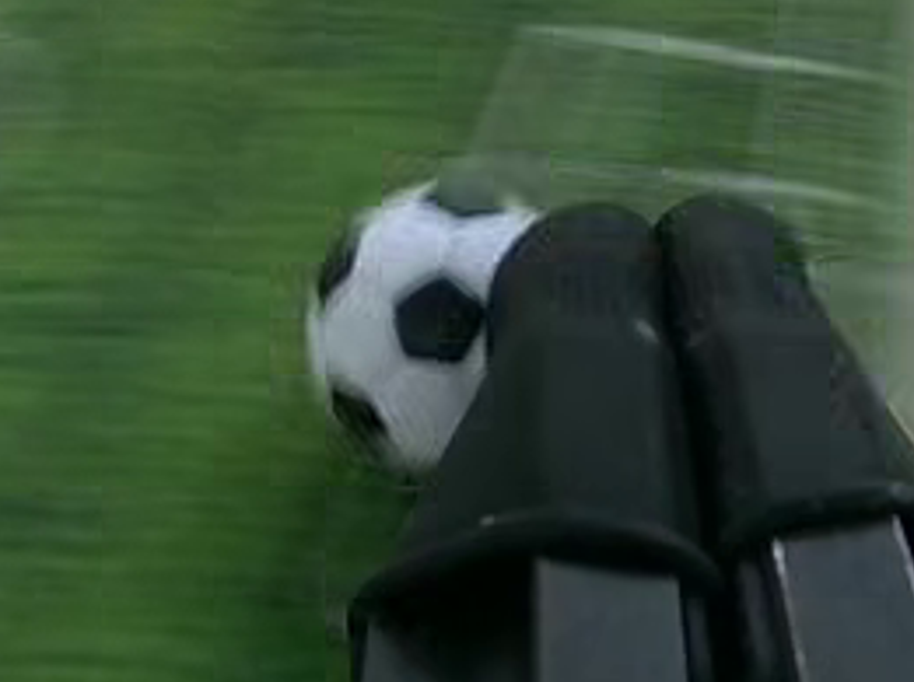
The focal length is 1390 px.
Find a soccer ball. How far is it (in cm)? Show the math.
Position in the image: (397, 309)
Endpoints: (360, 446), (447, 180)
Size in pixels = √((447 − 360)² + (446 − 180)²) = 280 px
Physical size ≈ 2.4 cm
Depth = focal length × physical size / size in pixels = 1390 × 2.4 / 280 = 11.9 cm
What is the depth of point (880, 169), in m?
0.147
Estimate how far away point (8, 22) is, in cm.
16.5
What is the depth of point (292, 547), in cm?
11.0
